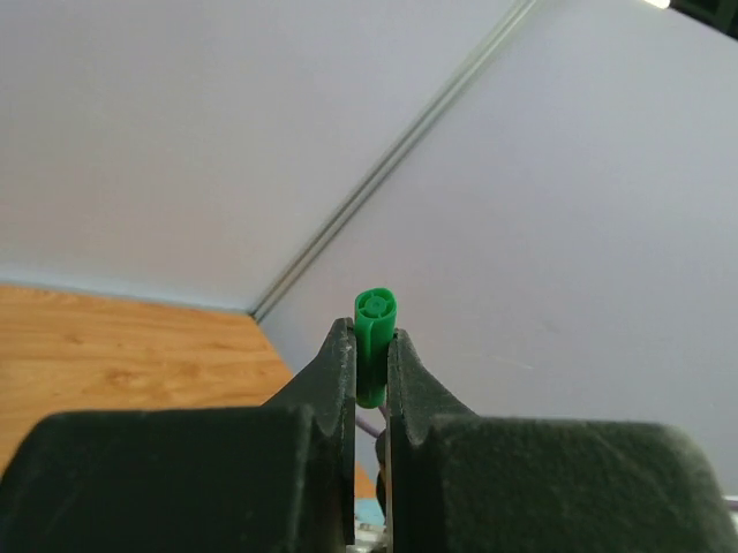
Of the surface at column 186, row 54 and the surface at column 157, row 255, which is a longer way from the camera?
Answer:
The surface at column 157, row 255
Based on this photo, what's the distance between the surface at column 263, row 396 and the surface at column 661, row 247?
Answer:
68.8 cm
Which of these two is further from the camera: the surface at column 401, row 232, the surface at column 661, row 247?
Answer:
The surface at column 401, row 232
How far away from the viewer does the surface at column 560, row 174 sit?
Answer:
78.4 cm
depth of the surface at column 263, row 396
Answer:
75.2 cm
is the camera less than 50 cm away from the surface at column 721, row 47
(yes/no)
Answer:
No
Find the real distance, not the image one, between the surface at column 721, row 47 and the surface at column 560, row 174.
Answer:
30.0 cm
What's the as-the-crow-flies distance from the surface at column 186, row 54 to the surface at column 157, row 255?
Answer:
31.2 cm
